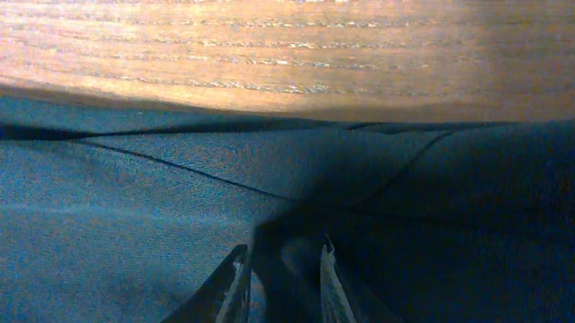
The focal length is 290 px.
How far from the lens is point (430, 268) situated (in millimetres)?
92

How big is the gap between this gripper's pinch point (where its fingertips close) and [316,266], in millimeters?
13

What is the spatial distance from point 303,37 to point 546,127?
0.08 meters

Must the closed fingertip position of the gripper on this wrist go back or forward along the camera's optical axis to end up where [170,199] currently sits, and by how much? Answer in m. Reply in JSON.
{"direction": "forward", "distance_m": 0.018}

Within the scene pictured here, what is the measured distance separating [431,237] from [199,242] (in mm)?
82

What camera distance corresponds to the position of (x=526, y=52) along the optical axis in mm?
86

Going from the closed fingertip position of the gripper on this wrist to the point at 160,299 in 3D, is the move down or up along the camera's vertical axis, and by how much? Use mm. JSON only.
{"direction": "down", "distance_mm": 20}

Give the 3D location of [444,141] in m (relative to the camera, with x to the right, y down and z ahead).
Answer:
(0.048, -0.006, 0.088)

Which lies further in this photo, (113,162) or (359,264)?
(113,162)

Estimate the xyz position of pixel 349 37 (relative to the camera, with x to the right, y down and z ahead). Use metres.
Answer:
(0.022, -0.042, 0.099)

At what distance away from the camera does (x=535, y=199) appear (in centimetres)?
8.2

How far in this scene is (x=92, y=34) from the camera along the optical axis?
0.414 ft

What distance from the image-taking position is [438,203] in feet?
0.30

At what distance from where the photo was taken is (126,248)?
11.9 centimetres

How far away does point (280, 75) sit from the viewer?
4.12 inches

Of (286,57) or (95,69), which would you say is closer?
(286,57)

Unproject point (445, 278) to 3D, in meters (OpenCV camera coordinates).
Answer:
(0.050, 0.037, 0.090)

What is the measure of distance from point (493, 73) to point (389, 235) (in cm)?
6.0

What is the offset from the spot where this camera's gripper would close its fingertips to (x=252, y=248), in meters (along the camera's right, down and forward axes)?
(-0.011, -0.003, 0.011)

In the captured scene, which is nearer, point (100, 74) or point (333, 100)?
point (333, 100)

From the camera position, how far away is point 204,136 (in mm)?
109

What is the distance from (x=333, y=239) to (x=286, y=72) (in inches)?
2.40

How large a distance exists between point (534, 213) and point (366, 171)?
4.8 centimetres

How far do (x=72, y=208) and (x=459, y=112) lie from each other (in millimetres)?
156

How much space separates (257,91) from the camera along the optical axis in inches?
4.20
